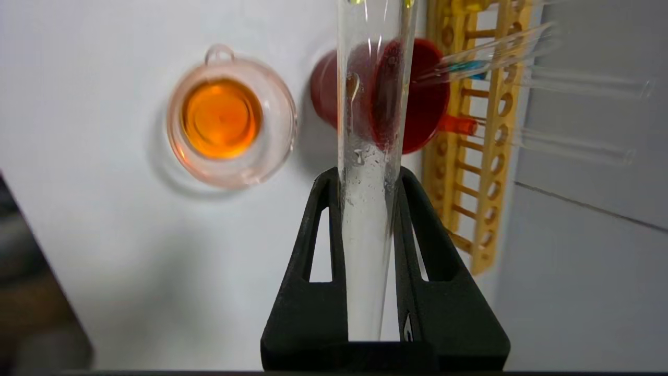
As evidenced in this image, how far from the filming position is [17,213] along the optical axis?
207 mm

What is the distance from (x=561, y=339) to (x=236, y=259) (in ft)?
1.834

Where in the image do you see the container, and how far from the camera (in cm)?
[224, 118], 26.1 cm

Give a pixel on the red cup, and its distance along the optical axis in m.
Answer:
(417, 94), 0.279 m

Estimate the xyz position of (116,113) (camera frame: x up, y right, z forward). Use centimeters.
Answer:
(5.1, -14.4, 21.9)

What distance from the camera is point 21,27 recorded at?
0.182 m

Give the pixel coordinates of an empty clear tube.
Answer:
(368, 135)

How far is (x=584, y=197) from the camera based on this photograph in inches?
18.44

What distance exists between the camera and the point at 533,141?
0.508 metres

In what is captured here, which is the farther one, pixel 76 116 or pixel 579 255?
pixel 579 255

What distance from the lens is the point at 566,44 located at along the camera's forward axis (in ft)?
1.432

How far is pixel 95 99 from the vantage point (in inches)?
8.31

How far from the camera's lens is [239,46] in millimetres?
251

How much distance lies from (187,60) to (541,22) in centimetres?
46.2

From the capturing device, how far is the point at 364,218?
6.51 inches

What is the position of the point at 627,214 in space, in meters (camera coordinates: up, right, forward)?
(-0.030, 0.372, 0.431)

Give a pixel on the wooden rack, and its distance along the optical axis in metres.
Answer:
[485, 156], 0.329 metres

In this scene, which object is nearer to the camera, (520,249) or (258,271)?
(258,271)

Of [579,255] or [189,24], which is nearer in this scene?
[189,24]

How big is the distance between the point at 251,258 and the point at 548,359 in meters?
0.578

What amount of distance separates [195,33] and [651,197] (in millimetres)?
519
